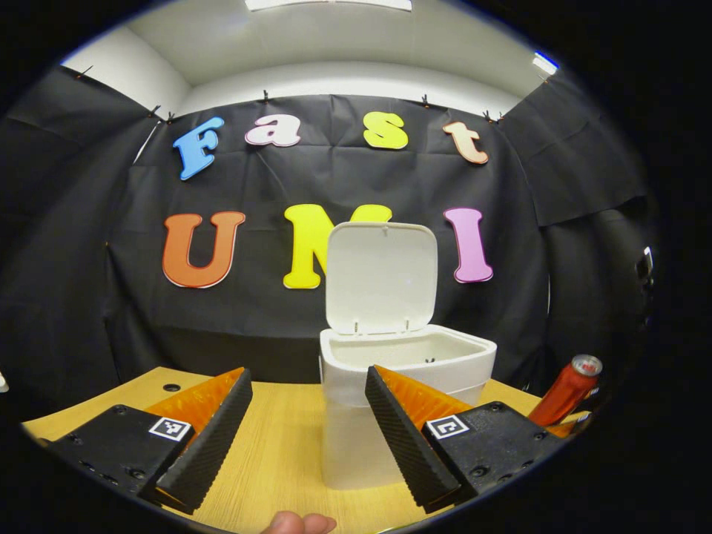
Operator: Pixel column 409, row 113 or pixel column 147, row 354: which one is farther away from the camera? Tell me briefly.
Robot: Pixel column 409, row 113, by depth.
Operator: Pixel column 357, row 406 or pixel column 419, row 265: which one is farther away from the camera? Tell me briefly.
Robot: Pixel column 419, row 265, by depth.
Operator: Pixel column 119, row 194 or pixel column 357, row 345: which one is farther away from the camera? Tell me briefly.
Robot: Pixel column 119, row 194, by depth.
